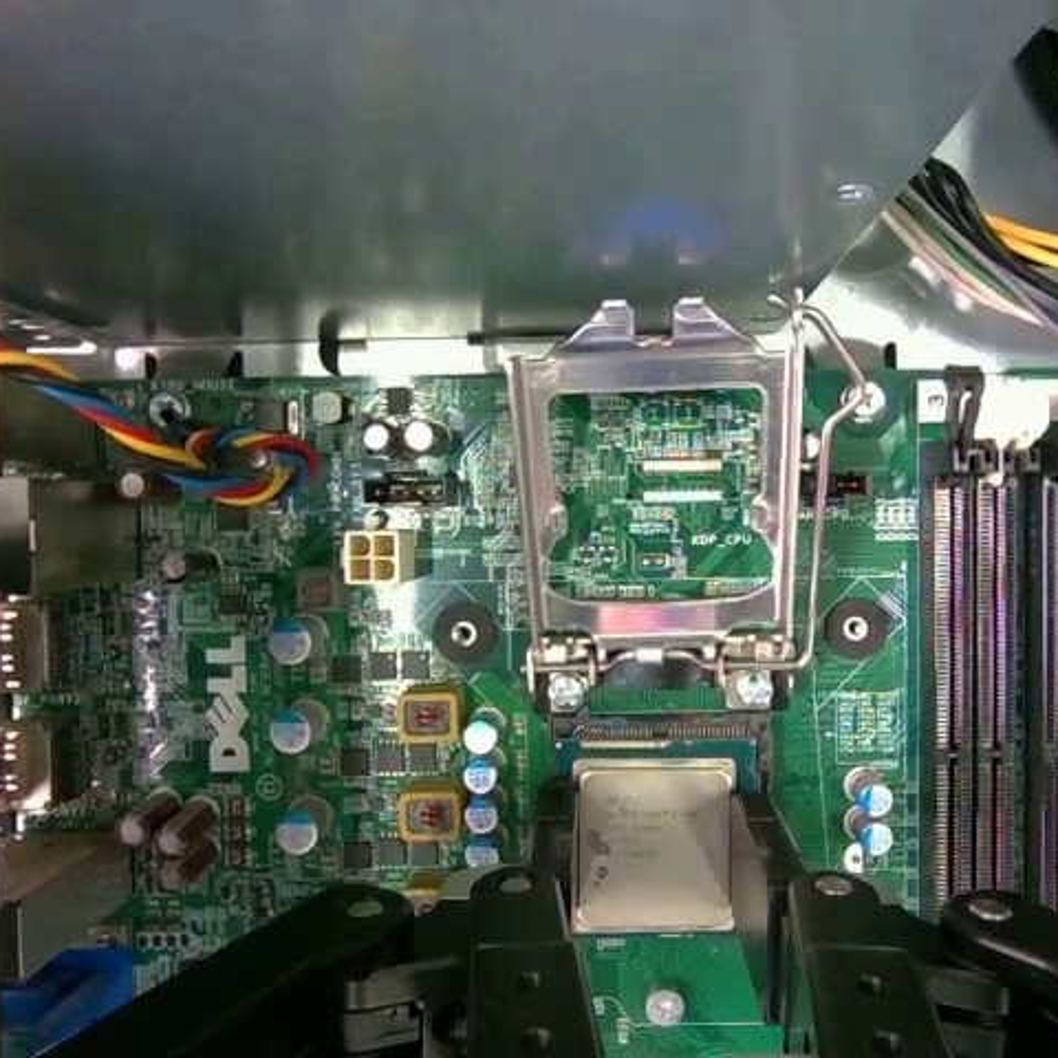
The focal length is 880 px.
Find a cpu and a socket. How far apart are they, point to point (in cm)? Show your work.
Cpu: at (653, 843), depth: about 15.9 cm
Socket: at (660, 730), depth: about 16.5 cm
Gap in the image plane: about 2.0 cm
Depth gap = 16.5 - 15.9 = 0.6 cm
Distance = sqrt(gap in the image plane^2 + depth gap^2) = sqrt(2.0^2 + 0.6^2) = 2.1 cm
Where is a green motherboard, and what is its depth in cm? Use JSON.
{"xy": [254, 664], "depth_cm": 16.8}
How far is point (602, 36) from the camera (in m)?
0.065
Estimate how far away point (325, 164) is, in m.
0.088
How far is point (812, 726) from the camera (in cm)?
16.9
